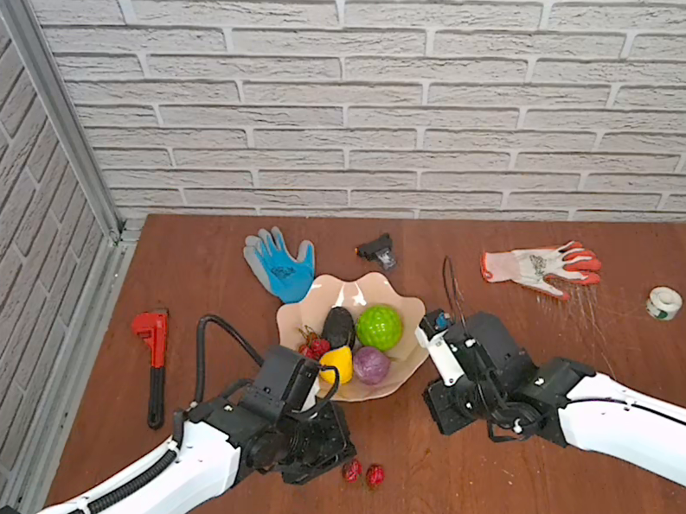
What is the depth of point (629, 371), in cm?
104.4
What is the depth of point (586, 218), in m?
1.282
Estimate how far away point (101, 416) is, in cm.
97.4
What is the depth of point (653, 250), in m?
1.237
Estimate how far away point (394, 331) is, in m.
1.003
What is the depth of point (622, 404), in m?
0.573
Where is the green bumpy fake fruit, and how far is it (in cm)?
(380, 327), 99.4 cm
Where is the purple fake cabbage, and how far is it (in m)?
(371, 365), 0.967 m
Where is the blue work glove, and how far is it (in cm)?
(287, 278), 114.4 cm
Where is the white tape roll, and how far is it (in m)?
(664, 302), 1.105 m
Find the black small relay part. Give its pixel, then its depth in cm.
(381, 250), 118.7 cm
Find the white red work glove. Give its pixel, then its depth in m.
(543, 269), 1.177 m
